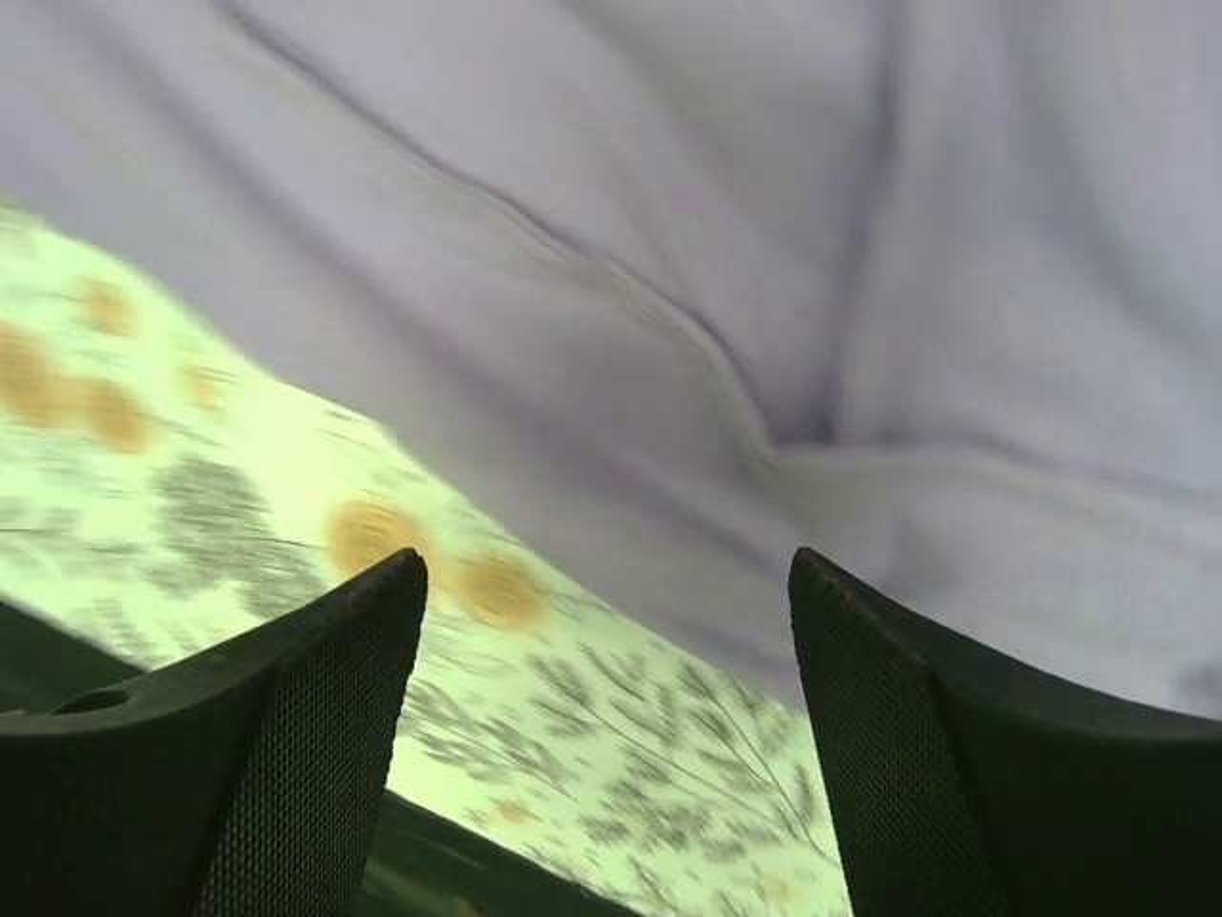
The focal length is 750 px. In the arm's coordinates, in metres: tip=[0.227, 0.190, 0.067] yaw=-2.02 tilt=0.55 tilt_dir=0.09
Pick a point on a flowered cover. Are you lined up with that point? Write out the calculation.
Flowered cover: pixel (188, 495)
Where the gripper would land: (670, 459)
Offset right in the image ≈ -0.169 m
Offset up in the image ≈ -0.034 m
Image right, in the arm's axes = (cos(yaw), sin(yaw)) = (cos(-2.02), sin(-2.02)) = (-0.434, -0.901)
Image up, in the arm's axes = (-sin(yaw), cos(yaw)) = (0.901, -0.434)
Move = offset right · image right + offset up · image up = -0.169 · (-0.434, -0.901) + (-0.034) · (0.901, -0.434) = (0.043, 0.167) m
Goal = tip + move = (0.227, 0.190) + (0.043, 0.167) = (0.270, 0.357) m
Distance to move = √(0.043² + 0.167²) = 0.172 m
Lined up (within 0.02 m)? 0.172 ≥ 0.02, so no
